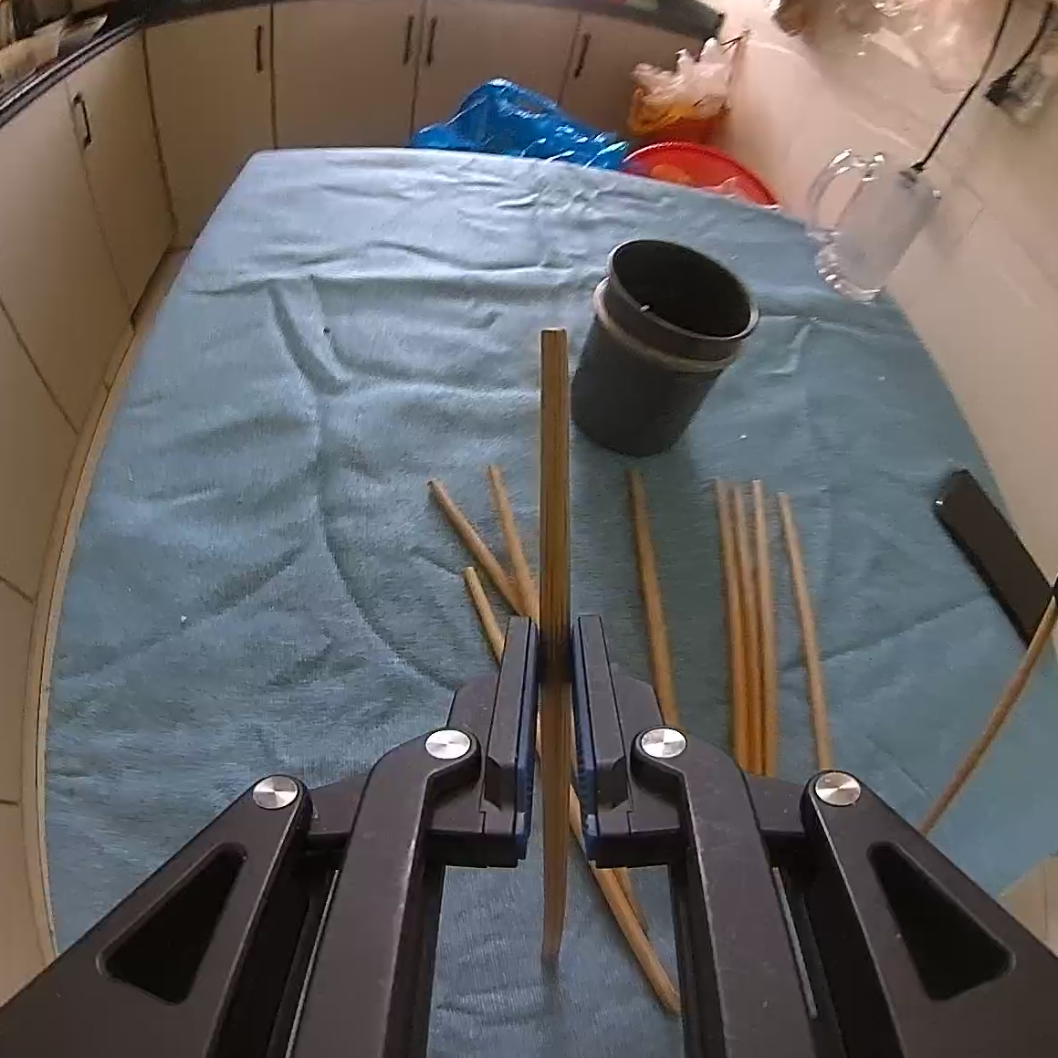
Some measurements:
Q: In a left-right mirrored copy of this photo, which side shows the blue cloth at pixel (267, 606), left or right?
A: right
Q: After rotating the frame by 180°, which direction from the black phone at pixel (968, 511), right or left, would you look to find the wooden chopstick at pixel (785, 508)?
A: right
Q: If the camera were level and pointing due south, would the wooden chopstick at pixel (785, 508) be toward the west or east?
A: west
